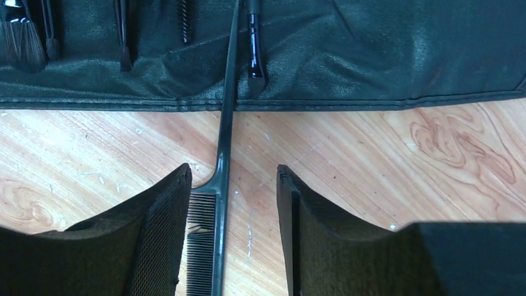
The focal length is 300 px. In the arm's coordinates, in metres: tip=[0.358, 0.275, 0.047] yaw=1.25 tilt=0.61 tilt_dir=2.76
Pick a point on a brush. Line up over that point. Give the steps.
Brush: pixel (26, 58)
Where the gripper would land: (234, 152)
Gap right in the picture ≈ -0.105 m
Gap up in the picture ≈ 0.055 m
Picture right, in the arm's axes = (cos(yaw), sin(yaw)) = (cos(1.25), sin(1.25)) = (0.315, 0.949)
Picture up, in the arm's axes = (-sin(yaw), cos(yaw)) = (-0.949, 0.315)
Move = gap right * picture right + gap up * picture up = -0.105 * (0.315, 0.949) + 0.055 * (-0.949, 0.315) = (-0.085, -0.082) m
Target = tip + move = (0.358, 0.275) + (-0.085, -0.082) = (0.273, 0.193) m
Distance to move = sqrt((-0.085)^2 + (-0.082)^2) = 0.118 m
Already lined up (within 0.02 m)? 0.118 >= 0.02, so no
